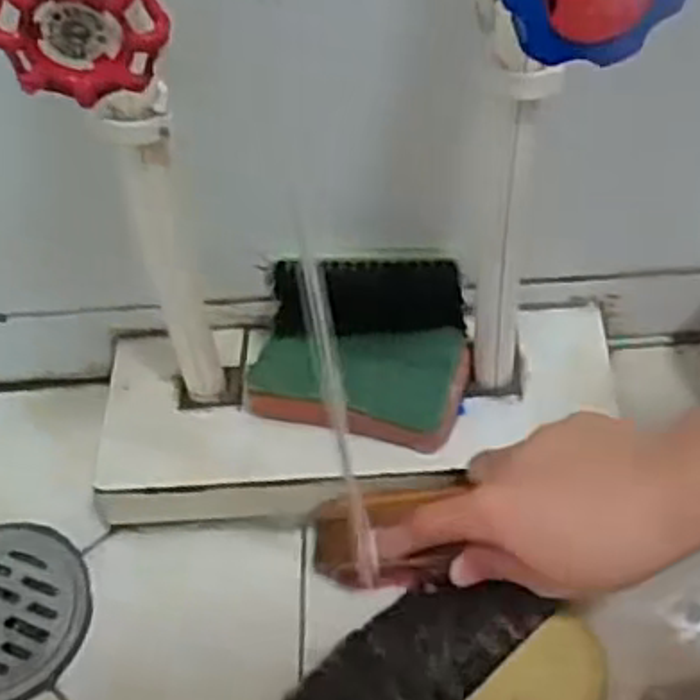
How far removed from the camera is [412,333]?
0.525 meters

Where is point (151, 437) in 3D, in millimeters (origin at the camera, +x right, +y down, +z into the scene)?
(-103, 46, 533)

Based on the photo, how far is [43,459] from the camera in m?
0.583

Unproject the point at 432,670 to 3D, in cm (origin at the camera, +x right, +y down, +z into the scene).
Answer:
(3.8, 14.7, 46.0)

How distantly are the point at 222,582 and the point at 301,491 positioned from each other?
0.066 m

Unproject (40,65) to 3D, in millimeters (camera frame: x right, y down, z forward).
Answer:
(-90, -82, 303)

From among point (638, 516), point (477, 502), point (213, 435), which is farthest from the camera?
point (213, 435)

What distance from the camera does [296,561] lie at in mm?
526

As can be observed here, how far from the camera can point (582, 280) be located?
55.8cm

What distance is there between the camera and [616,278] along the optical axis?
0.558m

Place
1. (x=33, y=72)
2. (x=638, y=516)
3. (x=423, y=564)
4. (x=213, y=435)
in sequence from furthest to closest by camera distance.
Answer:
(x=213, y=435)
(x=423, y=564)
(x=638, y=516)
(x=33, y=72)

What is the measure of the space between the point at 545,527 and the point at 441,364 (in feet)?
0.417

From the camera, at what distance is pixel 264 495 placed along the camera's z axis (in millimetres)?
522

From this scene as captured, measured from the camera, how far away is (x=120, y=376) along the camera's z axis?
565mm

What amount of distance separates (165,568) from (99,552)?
3.7 cm

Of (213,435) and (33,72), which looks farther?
(213,435)

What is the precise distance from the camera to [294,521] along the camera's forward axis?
0.533 meters

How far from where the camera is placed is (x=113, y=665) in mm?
515

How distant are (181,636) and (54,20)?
331 mm

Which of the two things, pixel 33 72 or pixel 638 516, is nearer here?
pixel 33 72

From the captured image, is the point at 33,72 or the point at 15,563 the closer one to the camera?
the point at 33,72

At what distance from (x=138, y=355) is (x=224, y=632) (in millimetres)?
164

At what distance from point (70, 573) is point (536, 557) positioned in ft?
0.867
